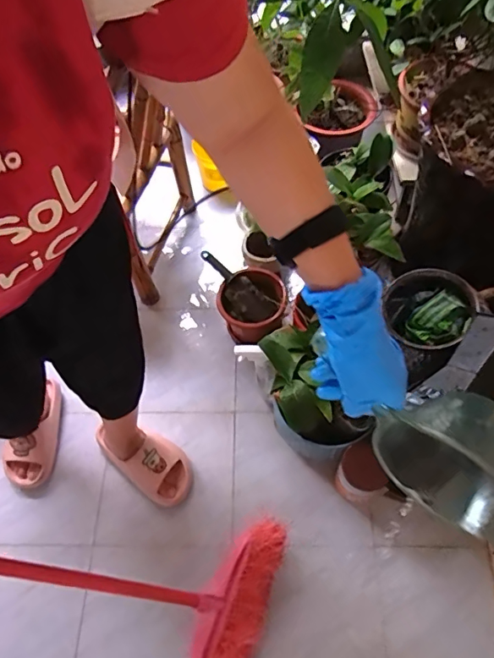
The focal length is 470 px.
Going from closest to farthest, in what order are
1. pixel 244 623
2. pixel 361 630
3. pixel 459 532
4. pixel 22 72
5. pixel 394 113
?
pixel 22 72, pixel 244 623, pixel 361 630, pixel 459 532, pixel 394 113

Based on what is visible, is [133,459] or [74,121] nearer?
[74,121]

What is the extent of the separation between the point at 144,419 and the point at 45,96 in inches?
39.79

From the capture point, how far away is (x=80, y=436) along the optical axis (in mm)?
1156

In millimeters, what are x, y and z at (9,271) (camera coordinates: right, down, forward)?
(-143, -35, 285)

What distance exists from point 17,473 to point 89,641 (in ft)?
1.281

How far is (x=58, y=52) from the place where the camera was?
212mm

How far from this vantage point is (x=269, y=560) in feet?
2.931

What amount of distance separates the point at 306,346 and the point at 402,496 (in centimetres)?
40.1

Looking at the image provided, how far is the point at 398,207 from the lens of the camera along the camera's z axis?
1411mm

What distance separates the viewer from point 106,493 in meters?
1.111

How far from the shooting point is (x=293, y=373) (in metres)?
1.019

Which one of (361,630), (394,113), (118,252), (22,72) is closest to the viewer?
(22,72)

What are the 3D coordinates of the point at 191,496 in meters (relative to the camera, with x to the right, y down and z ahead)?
(-0.127, 0.384, 1.085)

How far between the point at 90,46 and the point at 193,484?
3.303 ft

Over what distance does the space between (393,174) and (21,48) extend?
135.2cm

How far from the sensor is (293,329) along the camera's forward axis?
1.076 m

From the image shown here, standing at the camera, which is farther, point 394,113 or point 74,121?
point 394,113

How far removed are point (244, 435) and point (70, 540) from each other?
452mm

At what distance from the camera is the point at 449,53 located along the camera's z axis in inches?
49.27

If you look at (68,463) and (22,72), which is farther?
(68,463)

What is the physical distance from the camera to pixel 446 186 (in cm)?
97.4

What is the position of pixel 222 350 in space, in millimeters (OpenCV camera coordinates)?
(-67, 58, 1266)
